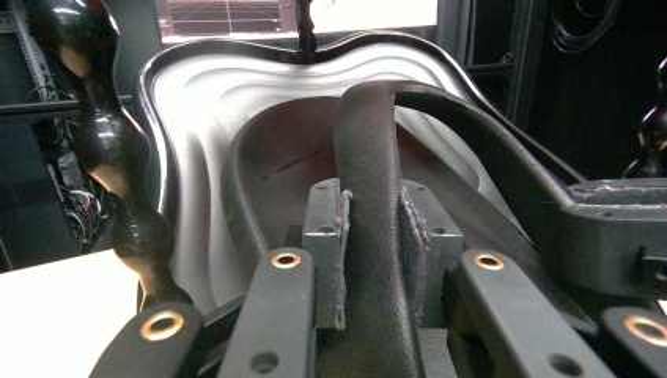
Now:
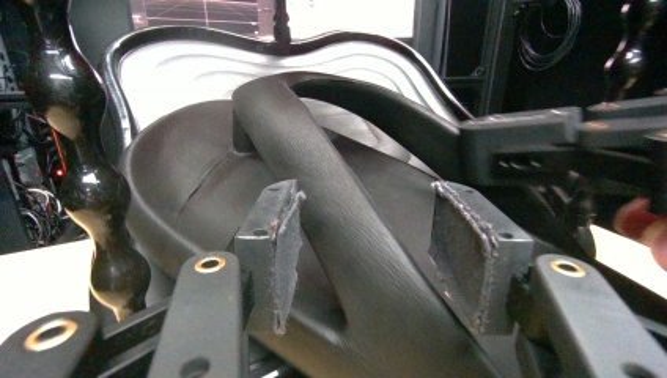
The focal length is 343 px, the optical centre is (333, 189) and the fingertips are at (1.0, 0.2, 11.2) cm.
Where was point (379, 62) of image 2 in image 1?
[406, 64]
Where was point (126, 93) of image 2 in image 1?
[159, 112]
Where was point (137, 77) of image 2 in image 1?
[170, 95]
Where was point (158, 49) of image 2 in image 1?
[188, 65]
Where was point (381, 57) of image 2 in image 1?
[408, 59]
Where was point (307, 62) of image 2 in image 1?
[333, 69]
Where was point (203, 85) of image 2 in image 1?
[232, 100]
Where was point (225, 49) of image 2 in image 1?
[252, 61]
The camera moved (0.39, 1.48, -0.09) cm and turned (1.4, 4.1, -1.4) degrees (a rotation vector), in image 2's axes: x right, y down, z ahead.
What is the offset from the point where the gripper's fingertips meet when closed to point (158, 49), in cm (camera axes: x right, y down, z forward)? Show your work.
Same point in image 1: (188, 65)
Lens distortion: small
Without the rotation = (188, 65) rotated by (-1.4, -4.1, 1.4) degrees = (163, 67)
Shift in y = 67 - 49 = 18 px
Pixels from centre = 67 - 189 = -122 px
Depth = (focal length * move down - pixels from centre * move ahead) / shift = (343 * 1.48 - (-122) * (-0.09)) / 18 = (507.64 - 10.98) / 18 = 496.66 / 18 = 27.6 cm
Right of the camera ≈ -14.3 cm
Down from the camera ≈ -11.4 cm
Offset = (right, down, depth) - fingertips = (-14.3, -11.4, 27.6) - (1.0, 0.2, 11.2) = (-15.3, -11.6, 16.4) cm
Would the fingertips close on that exact spot? no
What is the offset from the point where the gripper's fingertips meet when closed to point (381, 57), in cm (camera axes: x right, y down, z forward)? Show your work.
Same point in image 1: (408, 59)
Lens distortion: small
Without the rotation = (408, 59) rotated by (-1.4, -4.1, 1.4) degrees = (385, 72)
Shift in y = 72 - 57 = 15 px
Pixels from centre = 72 - 189 = -117 px
Depth = (focal length * move down - pixels from centre * move ahead) / shift = (343 * 1.48 - (-117) * (-0.09)) / 15 = (507.64 - 10.53) / 15 = 497.11 / 15 = 33.1 cm
Right of the camera = (x - centre x) * depth / focal length = (381 - 333) * 33.1 / 343 = 4.6 cm
Down from the camera = (y - centre y) * depth / focal length = (57 - 189) * 33.1 / 343 = -12.7 cm
Offset = (right, down, depth) - fingertips = (4.6, -12.7, 33.1) - (1.0, 0.2, 11.2) = (3.6, -12.9, 21.9) cm
Would the fingertips close on that exact spot? no
